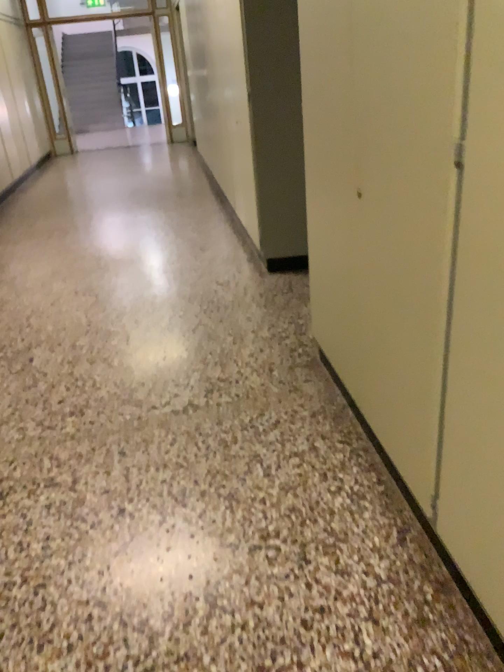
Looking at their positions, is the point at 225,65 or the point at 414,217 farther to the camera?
the point at 225,65

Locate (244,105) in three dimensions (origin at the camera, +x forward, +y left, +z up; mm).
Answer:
(3662, 44, 1453)

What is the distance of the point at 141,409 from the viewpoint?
99.7 inches

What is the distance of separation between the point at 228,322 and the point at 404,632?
2.06m

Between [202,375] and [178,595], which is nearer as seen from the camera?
[178,595]

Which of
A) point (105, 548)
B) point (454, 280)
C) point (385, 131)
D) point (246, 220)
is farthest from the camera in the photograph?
point (246, 220)

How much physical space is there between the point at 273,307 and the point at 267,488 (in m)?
1.60

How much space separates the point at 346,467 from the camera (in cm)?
205

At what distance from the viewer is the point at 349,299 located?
2.06 meters

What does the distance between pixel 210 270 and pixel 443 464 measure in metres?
2.90

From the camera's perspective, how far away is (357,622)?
1487 mm

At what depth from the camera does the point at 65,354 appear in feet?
10.2

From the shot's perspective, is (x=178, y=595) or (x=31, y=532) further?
(x=31, y=532)

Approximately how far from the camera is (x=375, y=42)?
1.48m

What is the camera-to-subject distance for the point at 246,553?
1.73 m

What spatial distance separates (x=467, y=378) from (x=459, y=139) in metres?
0.50

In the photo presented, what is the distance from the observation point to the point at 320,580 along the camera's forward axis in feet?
5.31

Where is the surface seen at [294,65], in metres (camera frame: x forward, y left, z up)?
(3.24, -0.25, 1.51)

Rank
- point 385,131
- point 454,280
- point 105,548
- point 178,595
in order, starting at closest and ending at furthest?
point 454,280 < point 385,131 < point 178,595 < point 105,548

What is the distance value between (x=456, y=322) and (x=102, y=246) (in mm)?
4112

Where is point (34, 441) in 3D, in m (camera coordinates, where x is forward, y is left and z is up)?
(2.39, 0.92, -0.48)

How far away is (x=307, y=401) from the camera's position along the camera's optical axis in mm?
2463

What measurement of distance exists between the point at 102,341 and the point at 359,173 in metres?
1.95
